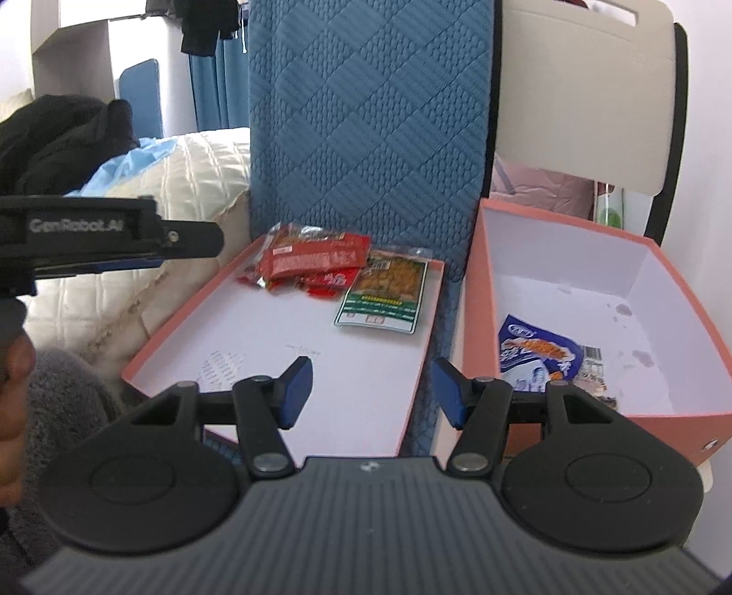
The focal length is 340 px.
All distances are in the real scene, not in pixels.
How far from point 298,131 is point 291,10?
19.3 centimetres

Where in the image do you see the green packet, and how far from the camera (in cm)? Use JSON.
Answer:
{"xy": [384, 292], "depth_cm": 44.4}

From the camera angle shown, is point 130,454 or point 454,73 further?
point 454,73

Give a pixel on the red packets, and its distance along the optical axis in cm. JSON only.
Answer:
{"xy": [315, 263], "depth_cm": 47.5}

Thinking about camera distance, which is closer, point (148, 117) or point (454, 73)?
point (454, 73)

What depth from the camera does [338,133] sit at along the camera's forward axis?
1.449ft

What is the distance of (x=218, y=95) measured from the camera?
81.42 inches

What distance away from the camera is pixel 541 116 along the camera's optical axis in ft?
1.286

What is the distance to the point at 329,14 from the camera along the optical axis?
1.161 feet

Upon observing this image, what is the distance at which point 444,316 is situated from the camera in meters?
0.437

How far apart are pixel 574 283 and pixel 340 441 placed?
41.8 centimetres

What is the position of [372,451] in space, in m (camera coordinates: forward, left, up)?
(0.286, 0.000, -0.154)

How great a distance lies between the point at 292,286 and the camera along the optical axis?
48.6 cm

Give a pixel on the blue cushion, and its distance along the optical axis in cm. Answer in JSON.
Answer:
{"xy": [366, 137], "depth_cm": 43.5}

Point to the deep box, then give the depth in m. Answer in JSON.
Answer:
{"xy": [663, 292], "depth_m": 0.354}

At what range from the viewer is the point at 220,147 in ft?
2.204

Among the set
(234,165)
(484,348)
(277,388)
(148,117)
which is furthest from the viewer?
(148,117)

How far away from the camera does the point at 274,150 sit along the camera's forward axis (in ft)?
1.582

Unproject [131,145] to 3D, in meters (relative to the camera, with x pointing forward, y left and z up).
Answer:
(0.672, 0.632, 0.365)

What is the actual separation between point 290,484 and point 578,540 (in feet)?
0.158

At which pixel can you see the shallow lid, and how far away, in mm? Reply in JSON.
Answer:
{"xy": [183, 340], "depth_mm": 388}

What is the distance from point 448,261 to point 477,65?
276mm

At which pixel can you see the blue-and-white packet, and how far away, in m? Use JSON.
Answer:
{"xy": [535, 352], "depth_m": 0.333}
